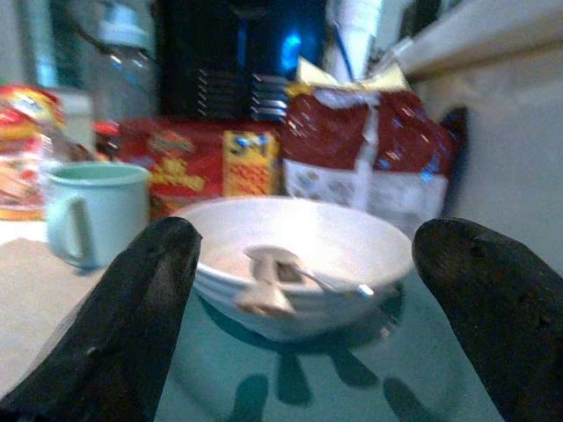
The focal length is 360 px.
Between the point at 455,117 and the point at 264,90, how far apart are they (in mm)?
291

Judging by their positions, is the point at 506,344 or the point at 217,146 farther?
the point at 217,146

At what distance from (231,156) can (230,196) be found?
0.042 meters

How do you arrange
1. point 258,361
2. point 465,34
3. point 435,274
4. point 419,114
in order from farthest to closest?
point 419,114
point 465,34
point 258,361
point 435,274

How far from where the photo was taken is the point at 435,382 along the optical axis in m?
0.189

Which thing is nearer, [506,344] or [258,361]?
[506,344]

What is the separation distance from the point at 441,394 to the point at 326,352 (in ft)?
0.213

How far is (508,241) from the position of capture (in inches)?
3.03

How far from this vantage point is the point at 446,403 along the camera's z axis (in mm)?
173

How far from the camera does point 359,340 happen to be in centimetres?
22.8

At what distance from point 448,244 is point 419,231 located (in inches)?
0.52

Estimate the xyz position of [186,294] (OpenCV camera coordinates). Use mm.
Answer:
(-25, 23, 92)

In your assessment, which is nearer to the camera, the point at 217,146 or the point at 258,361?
the point at 258,361

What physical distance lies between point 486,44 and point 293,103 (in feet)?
0.584

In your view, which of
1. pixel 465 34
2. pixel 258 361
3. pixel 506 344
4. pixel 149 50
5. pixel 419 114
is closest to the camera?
pixel 506 344

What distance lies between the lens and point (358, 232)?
0.278 m

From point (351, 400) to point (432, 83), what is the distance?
0.391 meters

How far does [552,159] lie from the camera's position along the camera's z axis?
0.200 metres

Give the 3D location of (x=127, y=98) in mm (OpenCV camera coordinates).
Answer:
(-208, -148, 481)

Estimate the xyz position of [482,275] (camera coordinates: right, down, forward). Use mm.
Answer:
(42, 15, 75)

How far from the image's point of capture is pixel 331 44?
0.522 meters

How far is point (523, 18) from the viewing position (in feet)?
0.618

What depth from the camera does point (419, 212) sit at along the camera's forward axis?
1.068 ft
